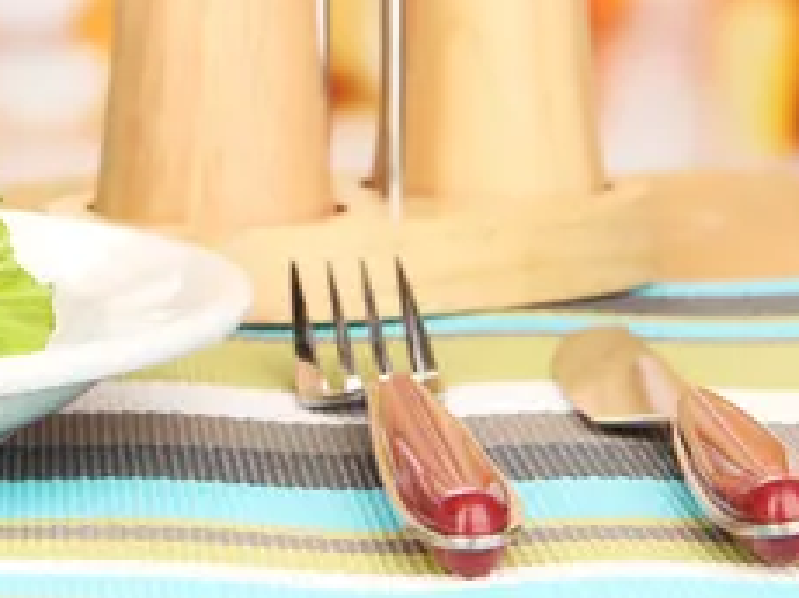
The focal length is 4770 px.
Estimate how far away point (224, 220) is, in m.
1.024
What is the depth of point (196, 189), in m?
1.027
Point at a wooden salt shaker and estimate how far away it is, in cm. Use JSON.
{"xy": [217, 12], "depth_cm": 102.6}
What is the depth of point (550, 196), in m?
1.051
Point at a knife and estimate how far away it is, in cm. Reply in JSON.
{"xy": [703, 443], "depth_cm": 77.8}
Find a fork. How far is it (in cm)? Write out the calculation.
Position in the image: (411, 432)
Opposite edges: (297, 265), (495, 568)
Size in pixels = √((495 - 297)² + (568 - 265)²) = 362 px
True size ≈ 5.7 cm
Depth = focal length × true size / size in pixels = 4770 × 5.7 / 362 = 75.1 cm
